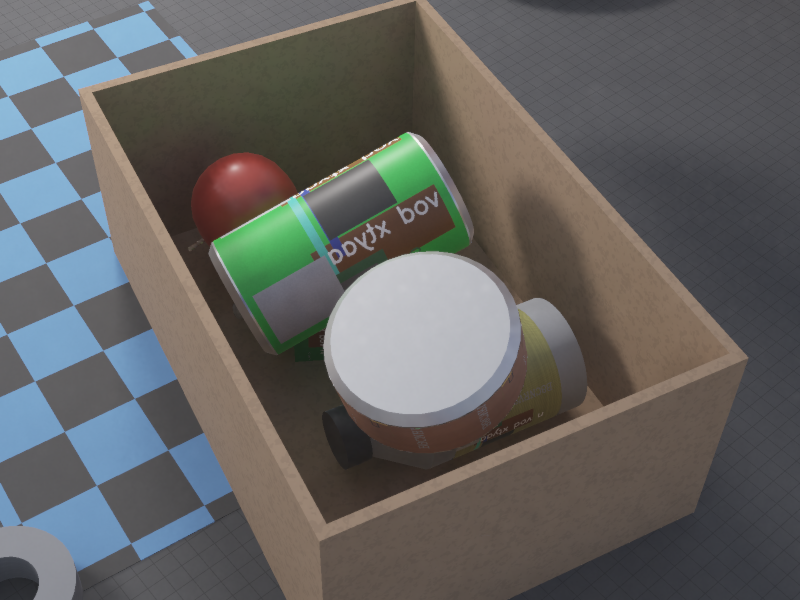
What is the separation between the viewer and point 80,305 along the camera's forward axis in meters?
0.697

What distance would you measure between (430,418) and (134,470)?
19.5 cm

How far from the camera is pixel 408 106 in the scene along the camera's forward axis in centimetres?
75.0

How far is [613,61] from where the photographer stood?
2.817ft

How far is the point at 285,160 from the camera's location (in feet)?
2.403

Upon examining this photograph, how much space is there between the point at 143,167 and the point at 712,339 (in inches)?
12.99

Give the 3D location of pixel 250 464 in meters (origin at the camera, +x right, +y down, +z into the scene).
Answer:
(-0.066, 0.072, 0.541)

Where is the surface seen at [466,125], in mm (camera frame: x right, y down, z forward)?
(37, -98, 690)

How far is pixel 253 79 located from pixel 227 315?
0.132 m

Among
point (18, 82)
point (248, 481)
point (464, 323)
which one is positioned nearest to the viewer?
point (464, 323)

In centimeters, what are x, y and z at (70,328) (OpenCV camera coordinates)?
(-18.3, 1.6, 68.5)

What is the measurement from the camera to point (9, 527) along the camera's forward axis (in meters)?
0.577

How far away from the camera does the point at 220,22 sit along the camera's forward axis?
2.895 ft

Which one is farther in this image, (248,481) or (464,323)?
(248,481)

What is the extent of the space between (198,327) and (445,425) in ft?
0.401

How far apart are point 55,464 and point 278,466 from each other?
0.191 m

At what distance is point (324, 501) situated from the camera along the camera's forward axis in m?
0.608

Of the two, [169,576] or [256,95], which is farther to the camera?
[256,95]

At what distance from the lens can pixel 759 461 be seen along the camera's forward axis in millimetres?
633

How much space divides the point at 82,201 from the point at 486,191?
0.251 m

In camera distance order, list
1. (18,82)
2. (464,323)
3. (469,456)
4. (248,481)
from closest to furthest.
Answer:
(464,323) → (248,481) → (469,456) → (18,82)

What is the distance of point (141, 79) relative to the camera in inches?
25.38
